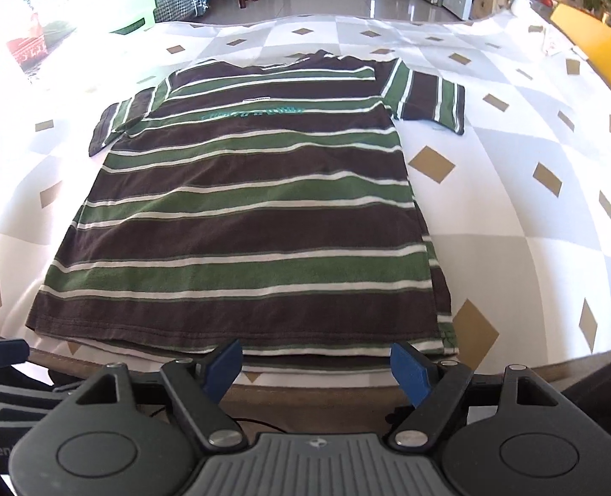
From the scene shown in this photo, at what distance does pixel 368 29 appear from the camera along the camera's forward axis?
0.679m

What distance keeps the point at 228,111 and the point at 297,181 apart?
0.594 feet

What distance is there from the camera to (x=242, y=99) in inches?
15.97

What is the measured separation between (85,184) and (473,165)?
49.2 cm

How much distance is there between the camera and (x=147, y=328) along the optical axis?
0.230 m

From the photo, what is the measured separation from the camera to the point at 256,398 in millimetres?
207

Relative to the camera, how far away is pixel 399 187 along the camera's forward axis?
29.2cm

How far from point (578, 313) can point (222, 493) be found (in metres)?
0.336

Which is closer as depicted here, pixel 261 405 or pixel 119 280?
pixel 261 405

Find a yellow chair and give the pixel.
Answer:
[599,53]

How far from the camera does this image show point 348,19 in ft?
2.377

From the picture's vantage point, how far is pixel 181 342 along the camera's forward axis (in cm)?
22.4

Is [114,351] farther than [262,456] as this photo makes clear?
Yes

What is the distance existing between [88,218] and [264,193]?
20.9 centimetres

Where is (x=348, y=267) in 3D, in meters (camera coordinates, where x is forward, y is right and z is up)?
(0.249, 0.034, -0.016)

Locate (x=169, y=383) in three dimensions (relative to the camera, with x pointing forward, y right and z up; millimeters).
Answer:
(77, -39, -37)

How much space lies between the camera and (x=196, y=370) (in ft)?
0.311

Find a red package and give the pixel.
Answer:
(30, 49)

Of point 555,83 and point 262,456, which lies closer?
point 262,456
